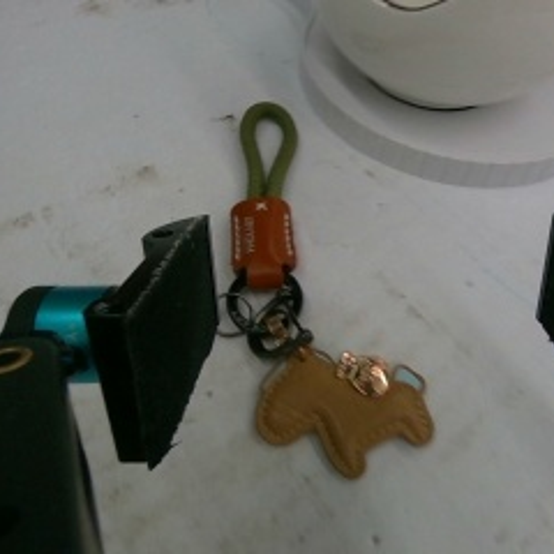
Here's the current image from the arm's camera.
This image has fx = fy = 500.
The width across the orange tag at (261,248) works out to 22 millimetres.
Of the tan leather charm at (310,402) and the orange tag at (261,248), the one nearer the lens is the tan leather charm.
